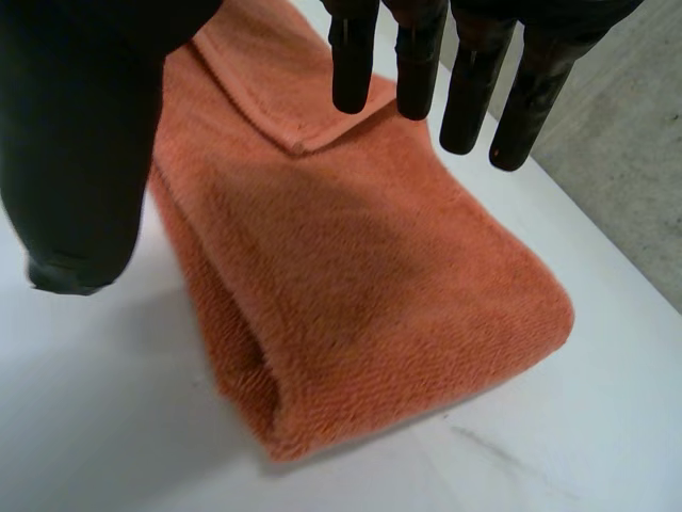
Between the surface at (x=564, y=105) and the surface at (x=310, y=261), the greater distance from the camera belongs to the surface at (x=564, y=105).
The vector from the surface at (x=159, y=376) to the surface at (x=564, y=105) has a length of 25.9 inches.
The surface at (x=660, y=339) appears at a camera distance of 16.8 inches.
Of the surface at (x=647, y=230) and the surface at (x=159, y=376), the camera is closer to the surface at (x=159, y=376).
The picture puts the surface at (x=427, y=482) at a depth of 6.6 inches.
